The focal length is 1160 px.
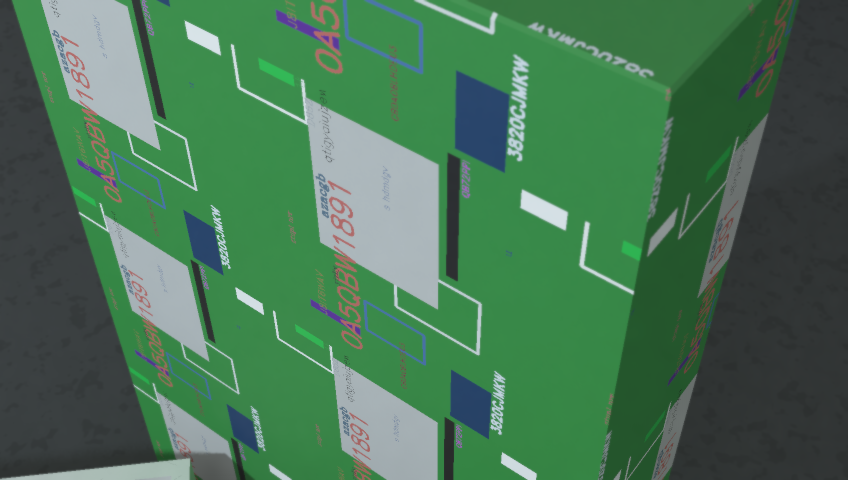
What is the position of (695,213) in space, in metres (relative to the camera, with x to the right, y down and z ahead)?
(0.053, -0.005, 0.227)

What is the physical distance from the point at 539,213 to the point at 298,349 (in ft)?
0.394

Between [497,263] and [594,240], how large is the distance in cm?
2.9

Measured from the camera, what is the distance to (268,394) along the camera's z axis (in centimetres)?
35.1

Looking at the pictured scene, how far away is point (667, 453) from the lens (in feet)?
1.056

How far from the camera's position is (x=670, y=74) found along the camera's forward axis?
184mm

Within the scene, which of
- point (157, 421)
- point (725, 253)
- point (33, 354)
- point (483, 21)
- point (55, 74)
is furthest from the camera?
point (33, 354)

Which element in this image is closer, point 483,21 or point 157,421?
point 483,21

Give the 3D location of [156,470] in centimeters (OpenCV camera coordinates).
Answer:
(-9.1, 7.9, 39.5)

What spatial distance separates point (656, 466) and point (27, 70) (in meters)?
0.481

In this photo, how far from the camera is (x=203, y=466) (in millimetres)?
428

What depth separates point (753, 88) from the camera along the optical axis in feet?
0.725

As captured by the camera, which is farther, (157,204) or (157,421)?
(157,421)

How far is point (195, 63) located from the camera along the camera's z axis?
0.864 ft

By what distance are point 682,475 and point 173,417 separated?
0.209 meters

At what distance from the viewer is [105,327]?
0.535 m

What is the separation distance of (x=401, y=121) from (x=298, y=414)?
0.470ft

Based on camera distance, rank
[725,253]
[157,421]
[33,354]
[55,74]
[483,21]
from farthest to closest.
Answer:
[33,354] > [157,421] > [55,74] > [725,253] > [483,21]

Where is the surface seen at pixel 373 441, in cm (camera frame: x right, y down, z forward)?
(-1.4, 5.6, 32.5)

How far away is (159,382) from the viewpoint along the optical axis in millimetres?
404

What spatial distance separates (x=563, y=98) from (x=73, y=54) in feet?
0.504

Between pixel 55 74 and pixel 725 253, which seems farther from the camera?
pixel 55 74

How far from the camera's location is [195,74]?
26.6 centimetres
